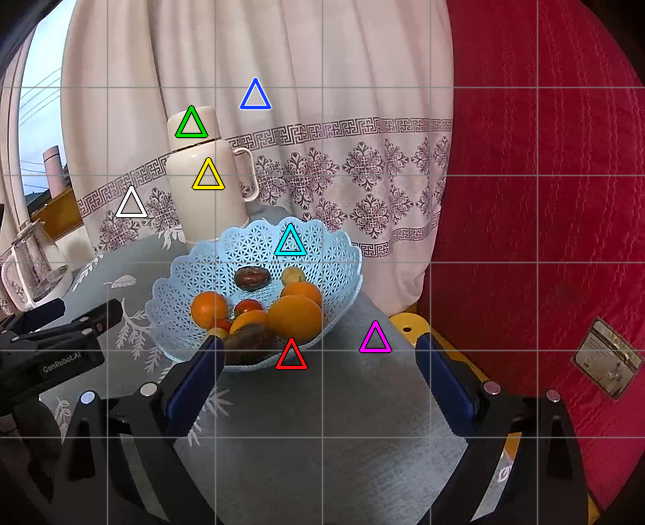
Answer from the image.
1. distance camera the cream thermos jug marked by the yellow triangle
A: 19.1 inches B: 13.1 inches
B: 13.1 inches
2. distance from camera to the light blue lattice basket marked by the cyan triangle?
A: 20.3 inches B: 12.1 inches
B: 12.1 inches
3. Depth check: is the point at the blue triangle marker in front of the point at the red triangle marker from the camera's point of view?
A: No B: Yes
A: No
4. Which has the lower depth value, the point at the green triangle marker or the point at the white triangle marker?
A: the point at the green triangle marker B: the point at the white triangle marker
A: the point at the green triangle marker
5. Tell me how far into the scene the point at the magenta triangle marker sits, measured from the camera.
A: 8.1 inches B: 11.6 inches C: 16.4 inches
A: 8.1 inches
